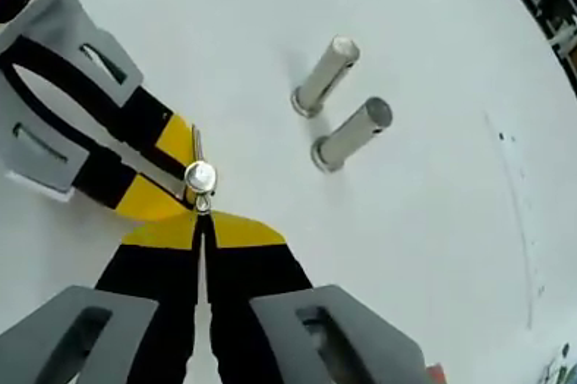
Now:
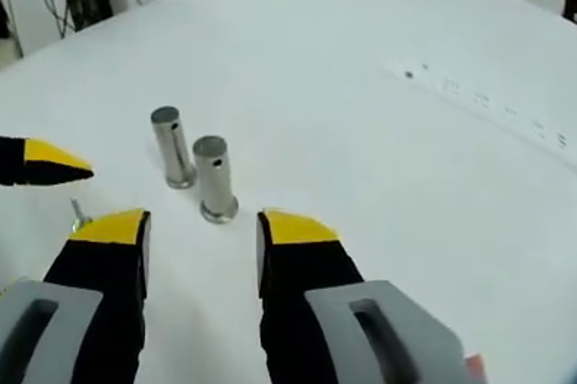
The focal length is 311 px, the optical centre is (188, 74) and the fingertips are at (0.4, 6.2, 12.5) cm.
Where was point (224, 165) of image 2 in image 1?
[377, 136]
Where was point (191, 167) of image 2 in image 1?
[322, 102]
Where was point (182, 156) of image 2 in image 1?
[328, 89]
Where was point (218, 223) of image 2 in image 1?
[321, 170]
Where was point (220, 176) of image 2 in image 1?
[365, 141]
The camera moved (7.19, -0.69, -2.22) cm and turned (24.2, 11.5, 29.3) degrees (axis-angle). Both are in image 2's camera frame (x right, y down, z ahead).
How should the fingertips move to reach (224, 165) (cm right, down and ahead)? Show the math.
Match in image 1: (377, 136)
Lens distortion: too large to triangulate
Depth by eye ≈ 16.8 cm
Right of the camera ≈ 2.0 cm
Down from the camera ≈ 5.1 cm
From the fingertips = (right, down, depth) − fingertips = (2.0, 5.1, 16.8) − (0.4, 6.2, 12.5) = (1.6, -1.1, 4.3) cm
Would closing now pinch that exact spot? no
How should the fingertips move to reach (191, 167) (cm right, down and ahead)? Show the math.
Match in image 1: (322, 102)
Lens distortion: too large to triangulate
Depth by eye ≈ 22.3 cm
Right of the camera ≈ 0.2 cm
Down from the camera ≈ 6.9 cm
From the fingertips = (right, down, depth) − fingertips = (0.2, 6.9, 22.3) − (0.4, 6.2, 12.5) = (-0.2, 0.7, 9.8) cm
Would closing now pinch that exact spot? no
